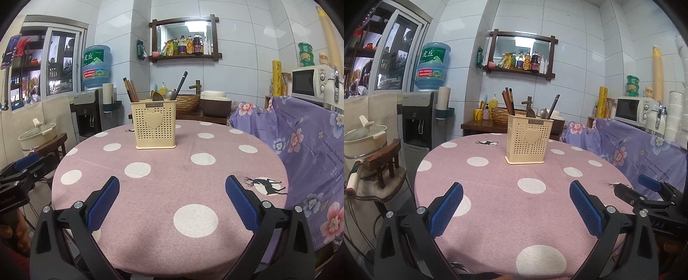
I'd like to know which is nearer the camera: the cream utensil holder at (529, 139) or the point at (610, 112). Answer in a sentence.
Measured from the camera, the closer of the cream utensil holder at (529, 139) and the point at (610, 112) is the cream utensil holder at (529, 139).
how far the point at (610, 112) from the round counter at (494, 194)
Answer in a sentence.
Going straight from the point at (610, 112) to the round counter at (494, 194) covers 1396 millimeters.
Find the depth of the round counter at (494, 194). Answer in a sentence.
The distance from the camera to the round counter at (494, 194) is 268 millimeters.
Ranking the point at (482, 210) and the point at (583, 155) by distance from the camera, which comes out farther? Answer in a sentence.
For the point at (482, 210) versus the point at (583, 155), the deeper object is the point at (583, 155).
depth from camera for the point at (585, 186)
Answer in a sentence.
The camera is separated from the point at (585, 186) by 328 millimeters.
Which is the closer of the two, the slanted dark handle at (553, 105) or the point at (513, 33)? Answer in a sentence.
Of the slanted dark handle at (553, 105) and the point at (513, 33), the lower depth value goes to the slanted dark handle at (553, 105).
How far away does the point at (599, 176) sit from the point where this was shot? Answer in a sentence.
From the lens, the point at (599, 176) is about 395 millimeters away.
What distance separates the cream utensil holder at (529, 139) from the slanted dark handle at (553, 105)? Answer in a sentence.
A string stretched from the cream utensil holder at (529, 139) to the slanted dark handle at (553, 105) would measure 157 millimeters.
